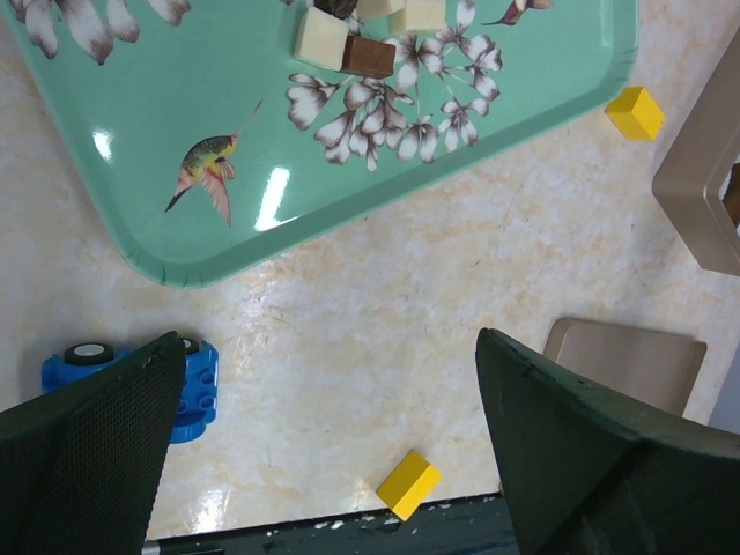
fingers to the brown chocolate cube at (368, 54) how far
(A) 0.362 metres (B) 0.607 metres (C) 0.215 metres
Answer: (C)
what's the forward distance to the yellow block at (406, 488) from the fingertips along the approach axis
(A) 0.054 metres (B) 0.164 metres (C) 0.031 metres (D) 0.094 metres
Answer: (A)
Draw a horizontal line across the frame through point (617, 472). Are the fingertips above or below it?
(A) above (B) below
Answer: (A)
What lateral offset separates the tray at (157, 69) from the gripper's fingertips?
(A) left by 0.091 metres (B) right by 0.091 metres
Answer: (A)
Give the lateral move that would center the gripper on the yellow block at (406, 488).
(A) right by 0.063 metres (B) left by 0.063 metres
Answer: (A)
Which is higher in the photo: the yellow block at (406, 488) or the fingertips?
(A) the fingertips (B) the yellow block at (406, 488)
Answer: (A)
